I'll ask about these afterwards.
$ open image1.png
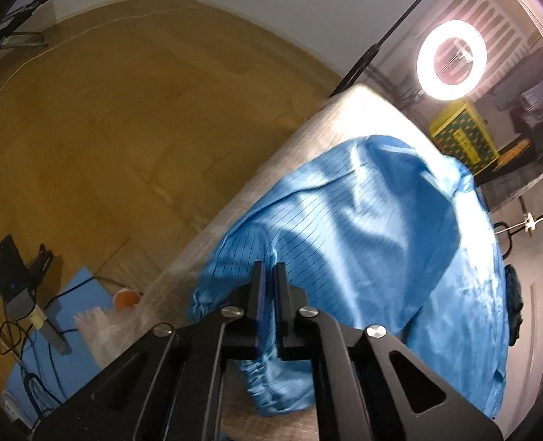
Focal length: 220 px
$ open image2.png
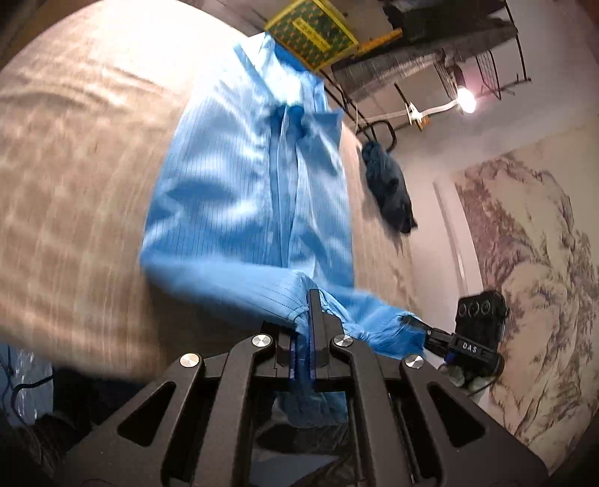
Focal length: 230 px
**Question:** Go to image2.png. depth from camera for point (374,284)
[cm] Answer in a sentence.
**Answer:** That's 47.1 centimeters.

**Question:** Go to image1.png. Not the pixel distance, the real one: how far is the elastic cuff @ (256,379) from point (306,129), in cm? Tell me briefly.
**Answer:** roughly 22.0 centimeters

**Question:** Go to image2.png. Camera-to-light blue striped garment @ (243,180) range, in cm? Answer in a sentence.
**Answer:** The light blue striped garment @ (243,180) sits about 24.9 centimeters away.

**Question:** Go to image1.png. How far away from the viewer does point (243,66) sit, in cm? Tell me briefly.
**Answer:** Estimated at 70.0 centimeters.

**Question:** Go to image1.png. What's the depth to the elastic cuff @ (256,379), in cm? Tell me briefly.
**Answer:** Around 9.1 centimeters.

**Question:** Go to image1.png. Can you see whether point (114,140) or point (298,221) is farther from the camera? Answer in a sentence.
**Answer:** Point (114,140) is further away.

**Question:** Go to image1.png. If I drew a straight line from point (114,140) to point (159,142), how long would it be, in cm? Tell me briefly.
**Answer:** Looks like 12.1 centimeters.

